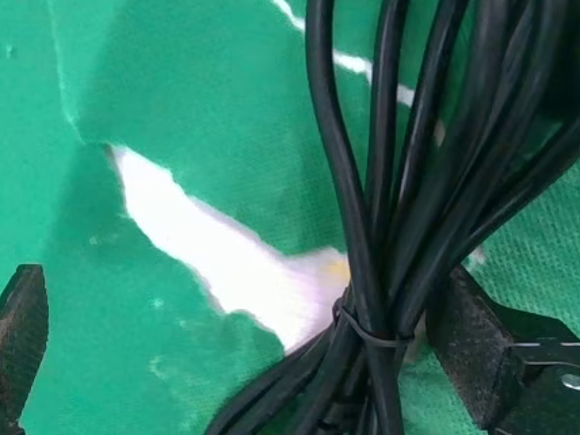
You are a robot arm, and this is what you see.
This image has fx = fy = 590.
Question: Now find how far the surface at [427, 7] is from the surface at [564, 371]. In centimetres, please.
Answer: 8.3 centimetres or so.

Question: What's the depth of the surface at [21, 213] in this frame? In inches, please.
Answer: 7.0 inches, roughly.

